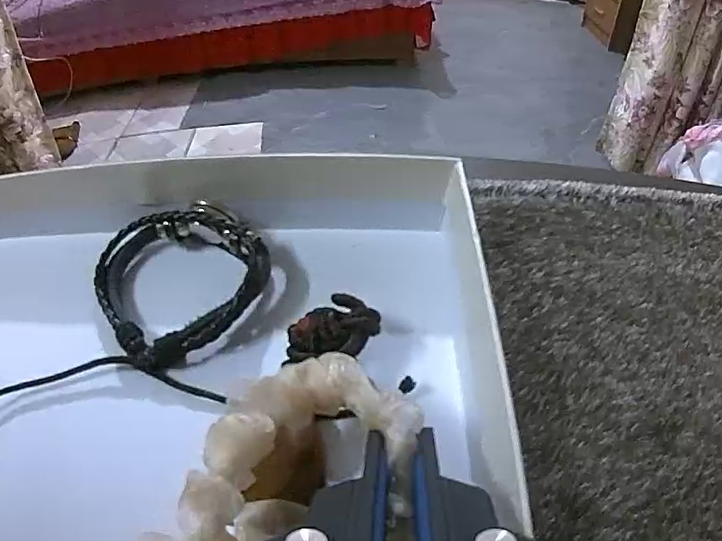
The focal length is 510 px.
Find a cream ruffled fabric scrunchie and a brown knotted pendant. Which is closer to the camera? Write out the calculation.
Cream ruffled fabric scrunchie: at (231, 472), depth ≈ 11.6 cm
Brown knotted pendant: at (335, 330), depth ≈ 14.8 cm
Compare the depths: 11.6 < 14.8
Answer: cream ruffled fabric scrunchie
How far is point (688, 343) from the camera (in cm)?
17.6
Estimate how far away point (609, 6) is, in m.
2.210
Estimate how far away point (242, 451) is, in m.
0.117
